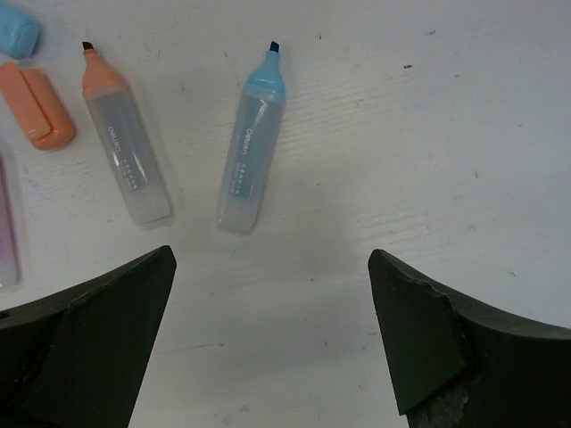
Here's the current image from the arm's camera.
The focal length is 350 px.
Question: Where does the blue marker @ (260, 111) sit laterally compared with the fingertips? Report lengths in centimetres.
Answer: Left by 0.8 centimeters.

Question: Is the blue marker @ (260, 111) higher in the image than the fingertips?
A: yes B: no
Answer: A

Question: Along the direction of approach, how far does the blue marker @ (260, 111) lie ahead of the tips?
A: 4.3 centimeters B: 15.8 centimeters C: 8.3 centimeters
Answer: C

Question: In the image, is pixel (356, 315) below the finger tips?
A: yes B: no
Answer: A

